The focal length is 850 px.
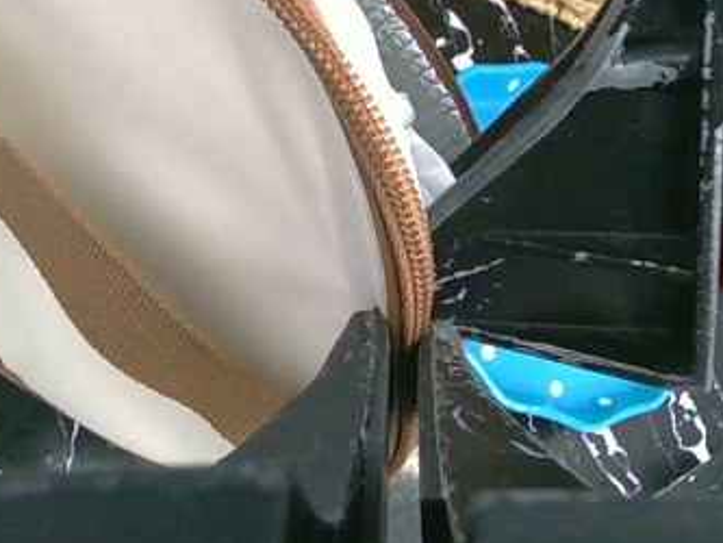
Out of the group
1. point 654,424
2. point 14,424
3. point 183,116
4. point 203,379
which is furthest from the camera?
point 654,424

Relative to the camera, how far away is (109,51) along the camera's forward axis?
14.5 centimetres

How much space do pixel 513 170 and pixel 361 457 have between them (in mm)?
93

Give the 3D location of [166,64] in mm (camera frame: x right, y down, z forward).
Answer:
(-32, -34, 139)

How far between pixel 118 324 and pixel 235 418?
29 millimetres

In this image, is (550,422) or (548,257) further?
(550,422)

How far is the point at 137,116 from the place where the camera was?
0.486ft

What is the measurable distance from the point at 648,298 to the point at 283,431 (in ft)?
0.322

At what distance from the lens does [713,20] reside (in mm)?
133

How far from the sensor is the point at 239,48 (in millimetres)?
129

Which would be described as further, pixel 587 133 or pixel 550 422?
pixel 550 422

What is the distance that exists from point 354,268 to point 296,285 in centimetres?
1.4

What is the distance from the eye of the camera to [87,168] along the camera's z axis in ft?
0.527

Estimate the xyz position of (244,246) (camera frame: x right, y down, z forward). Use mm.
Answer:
(-20, -4, 148)

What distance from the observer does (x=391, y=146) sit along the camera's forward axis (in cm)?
11.7

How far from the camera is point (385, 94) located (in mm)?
115

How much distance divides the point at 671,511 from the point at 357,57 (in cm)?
8.9

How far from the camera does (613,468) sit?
17.14 inches

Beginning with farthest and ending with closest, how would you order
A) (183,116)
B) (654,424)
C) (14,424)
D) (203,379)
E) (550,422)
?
(654,424) > (550,422) > (14,424) > (203,379) > (183,116)

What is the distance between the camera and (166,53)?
13.8 centimetres

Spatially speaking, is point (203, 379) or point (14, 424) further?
point (14, 424)

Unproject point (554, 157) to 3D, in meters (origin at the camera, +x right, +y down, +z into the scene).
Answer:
(0.038, -0.022, 0.163)

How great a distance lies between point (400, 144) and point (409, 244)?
0.015 metres
